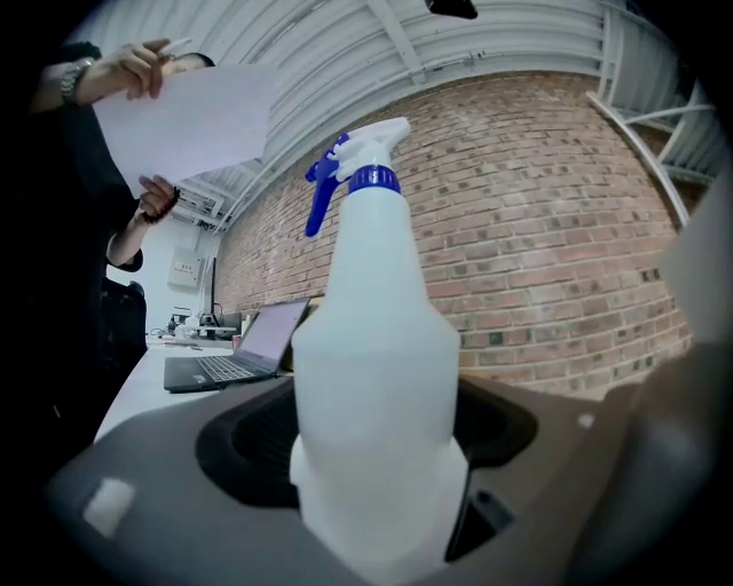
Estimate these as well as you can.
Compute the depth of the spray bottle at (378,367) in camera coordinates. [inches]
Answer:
2.4 in
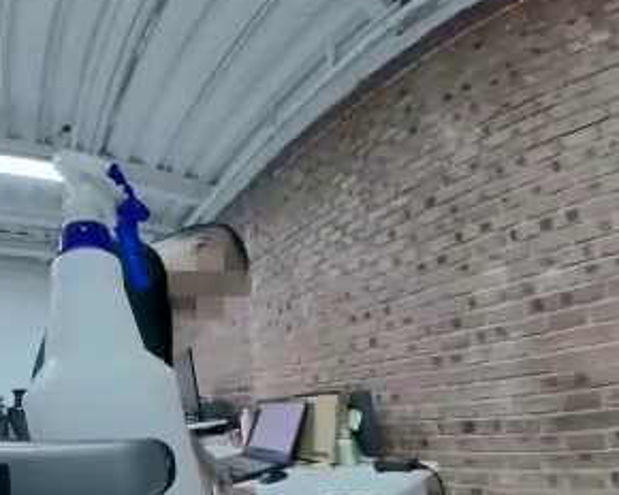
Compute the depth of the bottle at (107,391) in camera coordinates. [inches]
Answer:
4.9 in
